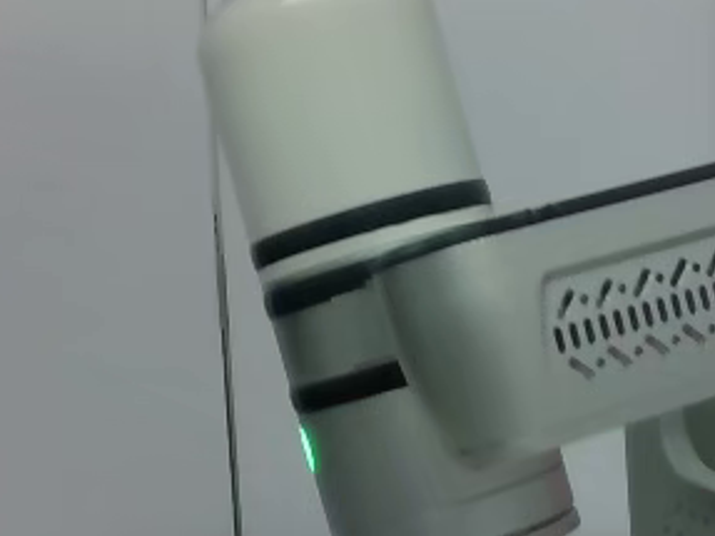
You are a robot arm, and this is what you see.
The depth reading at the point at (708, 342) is 13 inches.
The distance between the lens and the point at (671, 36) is 37 inches.
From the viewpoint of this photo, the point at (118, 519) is 35 inches away.
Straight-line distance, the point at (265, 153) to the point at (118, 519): 23 inches.
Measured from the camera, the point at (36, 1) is 33 inches away.
